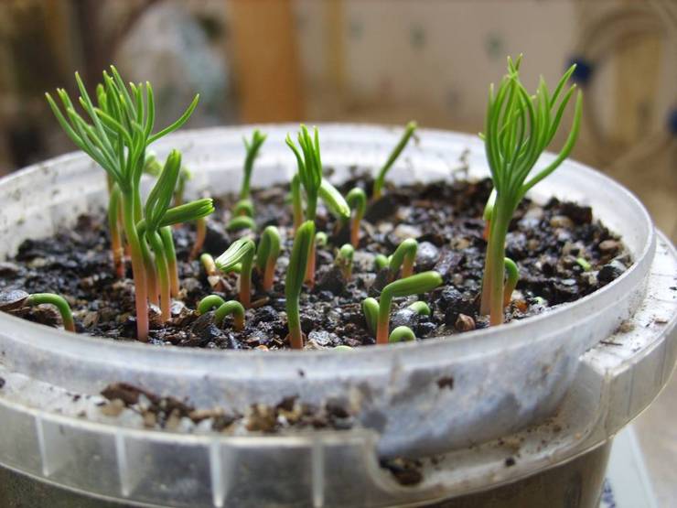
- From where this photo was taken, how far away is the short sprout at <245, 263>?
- approximately 26.3cm
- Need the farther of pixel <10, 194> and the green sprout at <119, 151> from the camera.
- pixel <10, 194>
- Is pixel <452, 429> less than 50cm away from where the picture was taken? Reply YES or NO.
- YES
